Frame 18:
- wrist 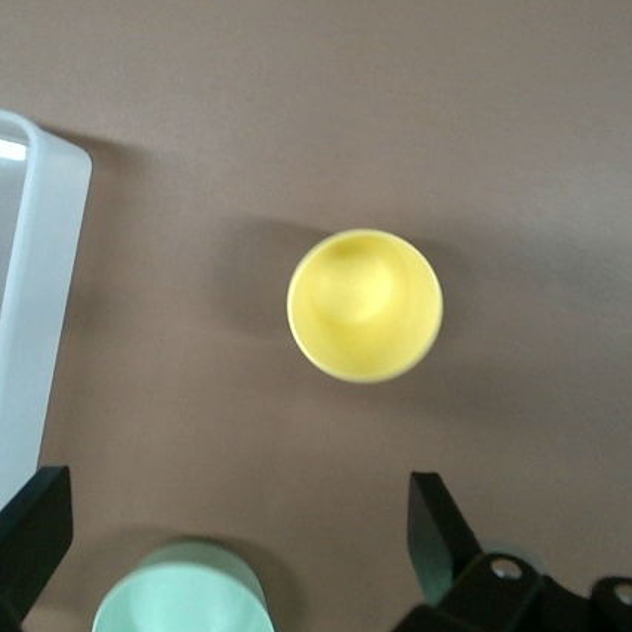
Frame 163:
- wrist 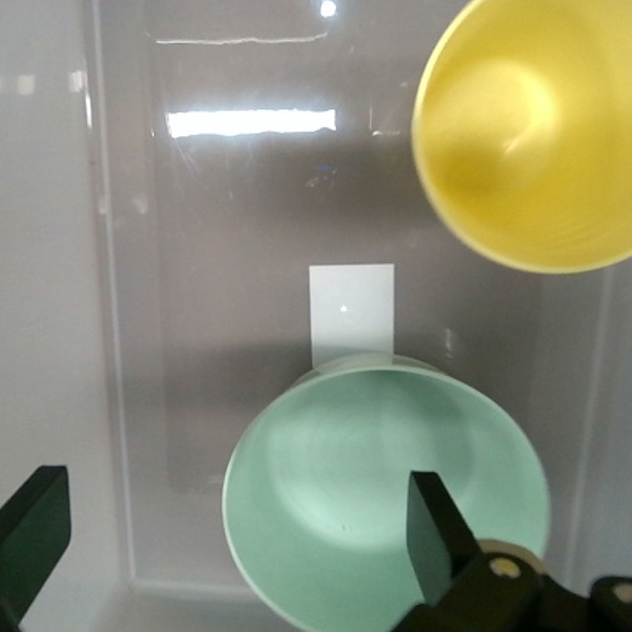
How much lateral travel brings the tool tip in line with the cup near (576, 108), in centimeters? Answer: right 11.6 centimeters
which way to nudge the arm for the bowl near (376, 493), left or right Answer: right
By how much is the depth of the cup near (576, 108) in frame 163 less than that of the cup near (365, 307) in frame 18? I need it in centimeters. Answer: 16.6 centimeters
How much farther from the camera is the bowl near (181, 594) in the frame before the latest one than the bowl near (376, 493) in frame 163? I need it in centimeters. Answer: 14.2 centimeters
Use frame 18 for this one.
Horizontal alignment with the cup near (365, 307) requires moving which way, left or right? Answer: right
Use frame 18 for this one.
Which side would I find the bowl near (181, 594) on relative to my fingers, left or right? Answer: left
